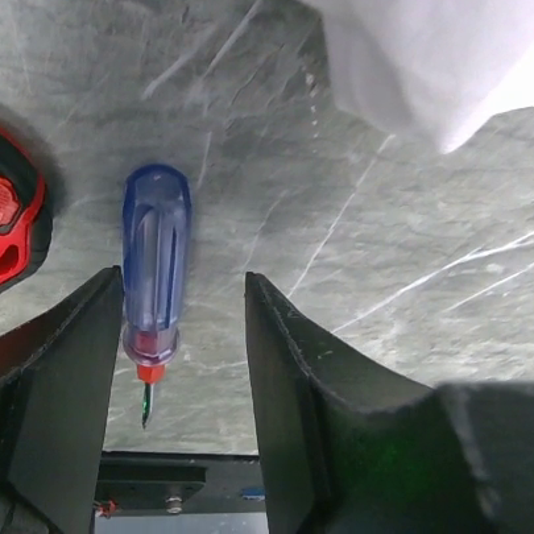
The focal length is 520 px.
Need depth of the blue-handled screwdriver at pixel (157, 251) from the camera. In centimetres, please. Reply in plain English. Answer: Somewhere near 14.5cm.
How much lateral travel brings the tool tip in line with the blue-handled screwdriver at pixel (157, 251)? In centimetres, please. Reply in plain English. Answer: Estimate: 0.7cm left.
